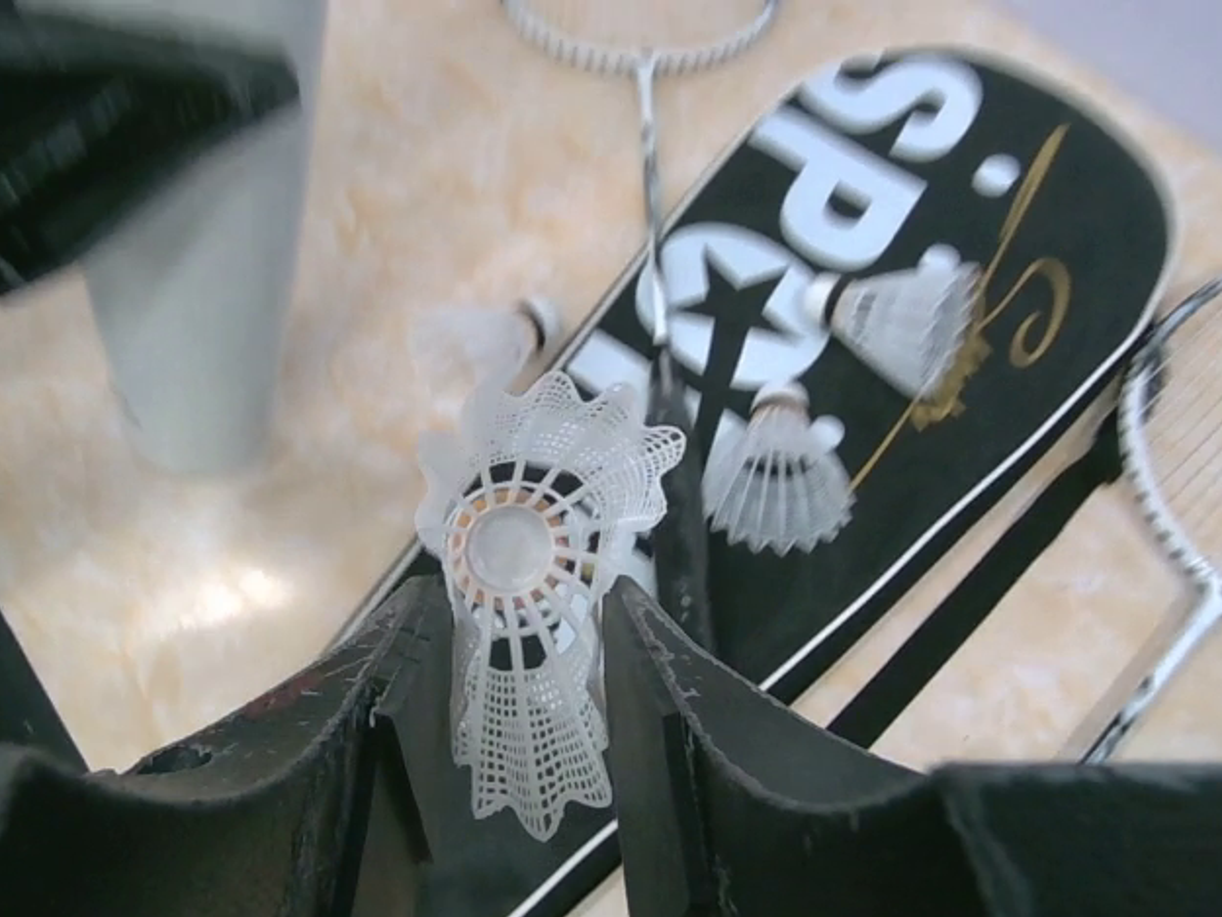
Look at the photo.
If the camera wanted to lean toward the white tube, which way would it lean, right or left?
left
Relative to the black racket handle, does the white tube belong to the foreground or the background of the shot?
the foreground
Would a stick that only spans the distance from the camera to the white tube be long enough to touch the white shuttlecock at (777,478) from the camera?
no
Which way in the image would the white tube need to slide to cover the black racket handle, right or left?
right
